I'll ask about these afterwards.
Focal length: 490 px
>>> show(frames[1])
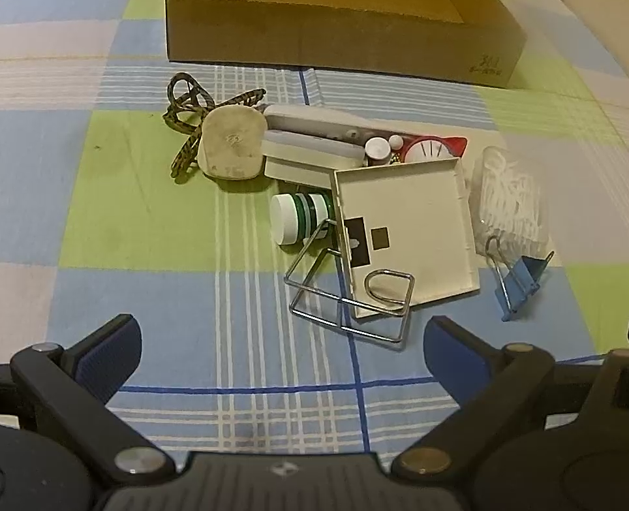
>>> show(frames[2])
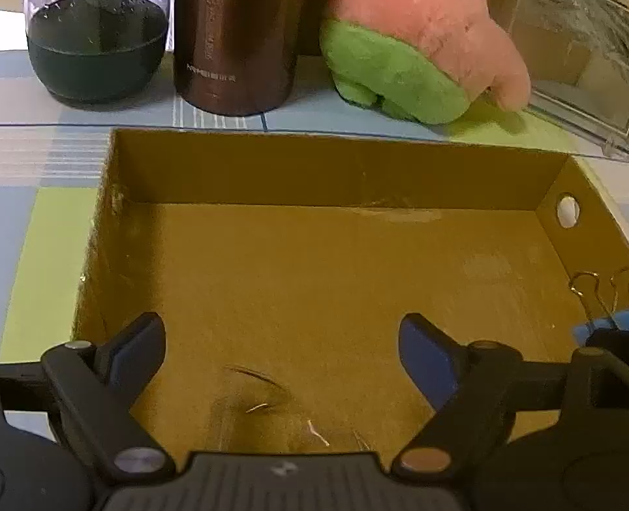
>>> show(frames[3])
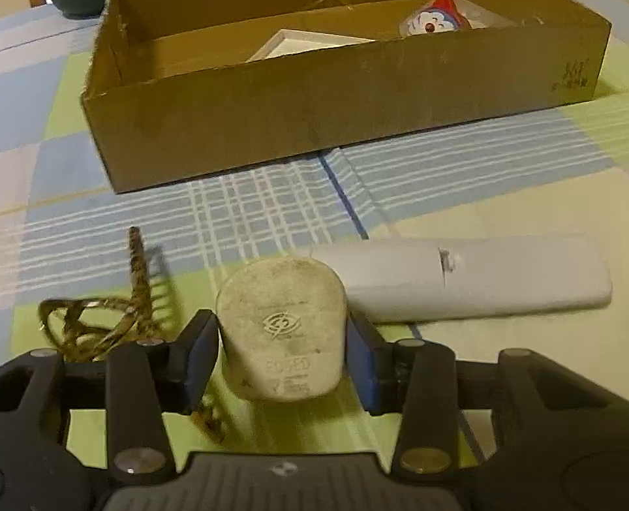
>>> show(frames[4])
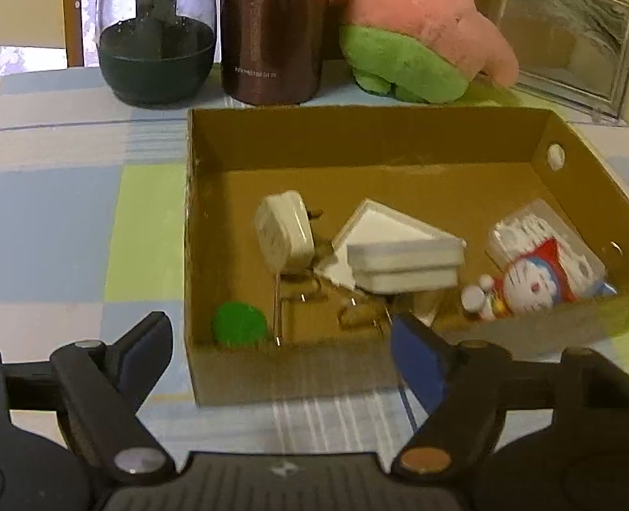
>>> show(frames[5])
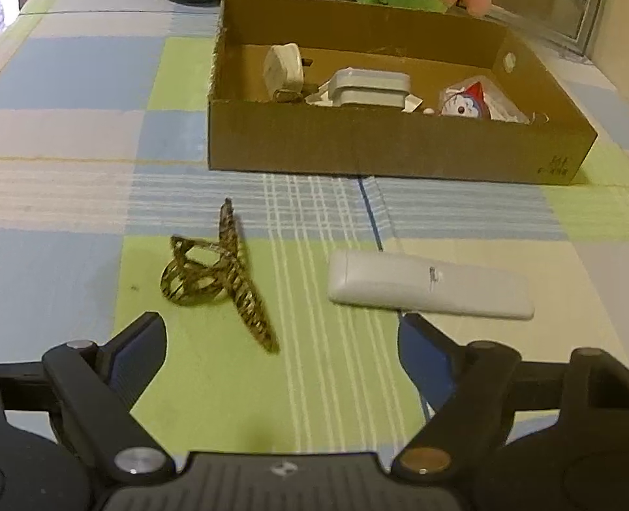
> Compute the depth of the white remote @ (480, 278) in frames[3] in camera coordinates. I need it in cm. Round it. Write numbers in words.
twenty centimetres
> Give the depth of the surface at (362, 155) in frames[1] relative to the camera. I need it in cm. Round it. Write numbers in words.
twenty-nine centimetres
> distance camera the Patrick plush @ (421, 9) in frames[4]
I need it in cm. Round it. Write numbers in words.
forty-three centimetres
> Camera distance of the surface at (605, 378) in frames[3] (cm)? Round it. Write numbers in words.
seventeen centimetres
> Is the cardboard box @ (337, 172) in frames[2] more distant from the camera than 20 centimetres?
yes
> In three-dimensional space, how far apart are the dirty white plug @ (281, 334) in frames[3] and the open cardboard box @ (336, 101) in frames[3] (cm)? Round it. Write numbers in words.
fifteen centimetres
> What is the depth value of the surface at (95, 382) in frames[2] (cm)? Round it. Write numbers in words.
eight centimetres
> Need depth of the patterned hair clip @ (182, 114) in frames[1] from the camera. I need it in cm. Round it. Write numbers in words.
thirty-six centimetres
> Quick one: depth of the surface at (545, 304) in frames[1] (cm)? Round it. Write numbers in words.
thirty-one centimetres
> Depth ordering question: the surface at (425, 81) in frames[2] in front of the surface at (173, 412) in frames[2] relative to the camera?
no
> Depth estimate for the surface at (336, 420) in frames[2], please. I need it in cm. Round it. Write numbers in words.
twenty-five centimetres
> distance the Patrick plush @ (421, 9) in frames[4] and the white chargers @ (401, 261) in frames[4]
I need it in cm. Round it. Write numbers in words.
twenty-nine centimetres
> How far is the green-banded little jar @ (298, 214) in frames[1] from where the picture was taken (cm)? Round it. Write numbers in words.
twenty-nine centimetres
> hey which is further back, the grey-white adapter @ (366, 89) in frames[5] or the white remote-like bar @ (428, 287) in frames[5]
the grey-white adapter
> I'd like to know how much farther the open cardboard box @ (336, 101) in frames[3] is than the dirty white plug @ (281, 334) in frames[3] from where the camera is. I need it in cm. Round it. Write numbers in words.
ten centimetres
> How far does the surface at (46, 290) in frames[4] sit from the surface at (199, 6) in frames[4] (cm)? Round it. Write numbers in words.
thirty centimetres
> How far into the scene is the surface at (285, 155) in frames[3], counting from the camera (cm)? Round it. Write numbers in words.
twenty-seven centimetres
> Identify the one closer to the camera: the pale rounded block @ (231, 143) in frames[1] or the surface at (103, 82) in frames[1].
the pale rounded block @ (231, 143) in frames[1]
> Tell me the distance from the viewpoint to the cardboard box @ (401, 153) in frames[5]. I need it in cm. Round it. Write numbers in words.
thirty-seven centimetres
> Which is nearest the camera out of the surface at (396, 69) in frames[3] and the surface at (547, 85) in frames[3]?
the surface at (396, 69) in frames[3]
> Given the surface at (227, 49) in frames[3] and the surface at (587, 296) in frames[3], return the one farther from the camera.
the surface at (227, 49) in frames[3]
